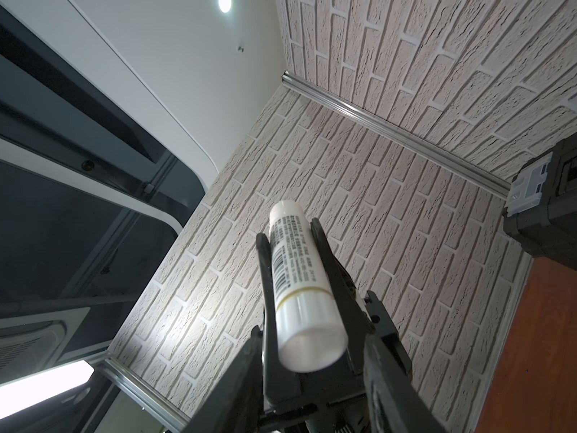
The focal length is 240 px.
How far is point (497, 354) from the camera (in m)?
0.699
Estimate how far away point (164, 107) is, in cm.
116.4
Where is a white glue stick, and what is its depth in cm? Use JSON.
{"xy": [312, 336], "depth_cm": 8.2}
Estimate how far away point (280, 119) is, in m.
0.896
